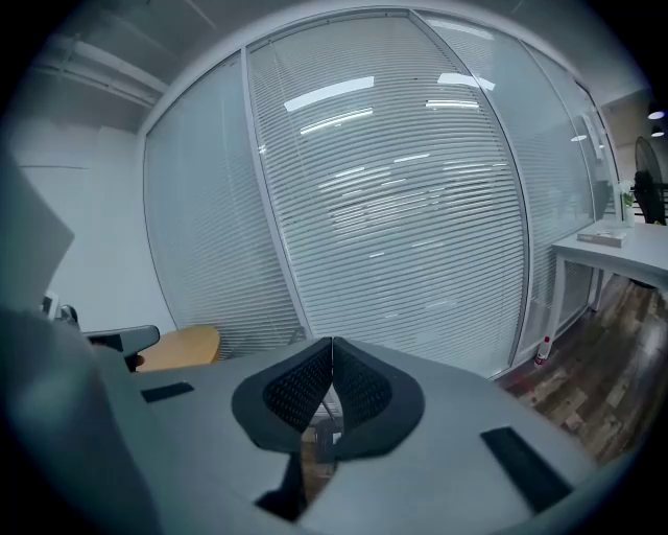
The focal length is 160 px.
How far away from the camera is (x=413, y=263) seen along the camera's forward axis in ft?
1.72

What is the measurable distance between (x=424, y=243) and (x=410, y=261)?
0.08 m

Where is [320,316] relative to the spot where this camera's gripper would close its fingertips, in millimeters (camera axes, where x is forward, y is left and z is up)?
(498, 49, -148)

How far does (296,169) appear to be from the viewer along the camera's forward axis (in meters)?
0.53

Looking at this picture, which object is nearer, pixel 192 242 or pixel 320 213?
pixel 320 213

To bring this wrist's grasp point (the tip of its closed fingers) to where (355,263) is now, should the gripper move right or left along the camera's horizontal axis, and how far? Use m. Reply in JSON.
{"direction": "right", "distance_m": 0.078}

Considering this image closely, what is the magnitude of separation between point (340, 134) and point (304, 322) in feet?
2.42

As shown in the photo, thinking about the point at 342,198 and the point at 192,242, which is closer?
the point at 342,198

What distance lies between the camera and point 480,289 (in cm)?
49.6

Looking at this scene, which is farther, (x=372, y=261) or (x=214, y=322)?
(x=214, y=322)

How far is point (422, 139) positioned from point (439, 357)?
87.8 cm

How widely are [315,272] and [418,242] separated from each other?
38.0cm

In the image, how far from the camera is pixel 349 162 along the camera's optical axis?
49.7cm

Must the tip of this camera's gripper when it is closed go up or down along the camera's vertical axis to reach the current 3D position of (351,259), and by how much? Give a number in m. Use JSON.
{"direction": "up", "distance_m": 0.072}

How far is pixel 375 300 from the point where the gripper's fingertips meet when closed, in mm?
489

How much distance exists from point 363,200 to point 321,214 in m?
0.15

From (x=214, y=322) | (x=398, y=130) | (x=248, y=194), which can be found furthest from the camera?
(x=214, y=322)

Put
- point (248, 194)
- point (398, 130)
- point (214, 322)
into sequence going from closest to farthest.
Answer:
point (398, 130)
point (248, 194)
point (214, 322)

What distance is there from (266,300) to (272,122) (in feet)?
2.48

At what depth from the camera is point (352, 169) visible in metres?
0.50

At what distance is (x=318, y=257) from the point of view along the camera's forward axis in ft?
1.87

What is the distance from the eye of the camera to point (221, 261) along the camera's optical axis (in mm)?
644

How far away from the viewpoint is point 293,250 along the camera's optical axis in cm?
57.7

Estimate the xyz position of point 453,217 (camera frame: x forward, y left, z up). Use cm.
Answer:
(47.5, -42.1, 16.8)

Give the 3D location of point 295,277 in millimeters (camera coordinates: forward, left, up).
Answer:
(592, 150, -47)

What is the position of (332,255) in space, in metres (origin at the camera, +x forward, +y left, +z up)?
(0.561, 0.010, 0.034)

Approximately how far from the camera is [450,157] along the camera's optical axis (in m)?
0.44
